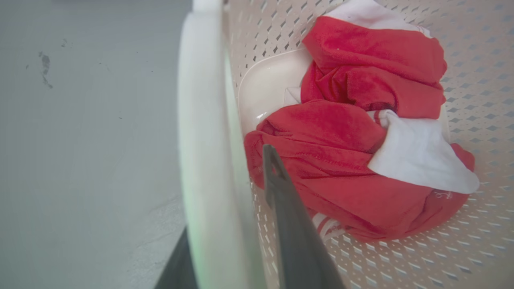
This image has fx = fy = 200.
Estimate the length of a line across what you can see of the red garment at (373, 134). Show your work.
Physical span ≈ 18.6 cm
Opposite edges: (330, 216), (425, 37)
Span in the image = √((425 − 330)² + (216 − 37)²) = 203 px
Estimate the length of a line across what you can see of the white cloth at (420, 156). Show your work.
Physical span ≈ 6.0 cm
Opposite edges: (415, 184), (429, 119)
Span in the image = √((429 − 415)² + (184 − 119)²) = 66 px
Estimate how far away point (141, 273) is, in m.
0.21
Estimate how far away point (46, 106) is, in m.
0.20
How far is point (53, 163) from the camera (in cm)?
19.6
